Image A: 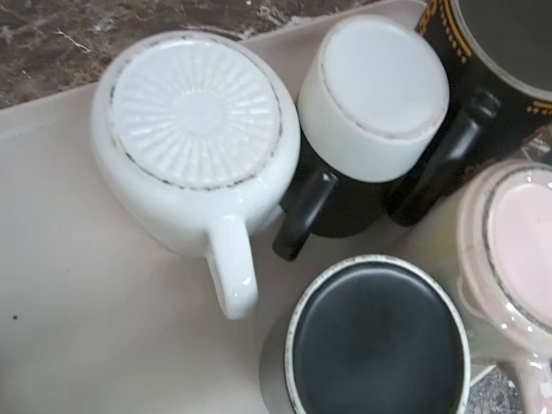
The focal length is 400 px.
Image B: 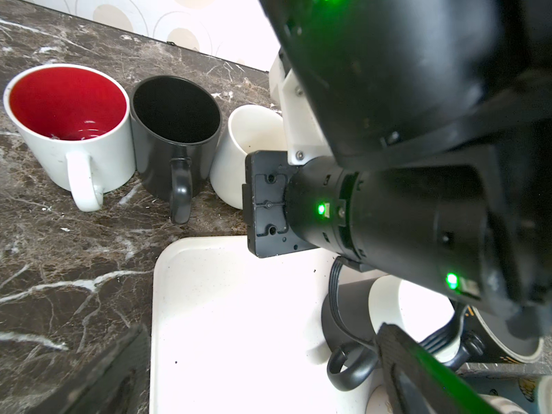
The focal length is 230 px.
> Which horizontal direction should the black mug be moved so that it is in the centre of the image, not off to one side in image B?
right
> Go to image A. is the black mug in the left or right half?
right
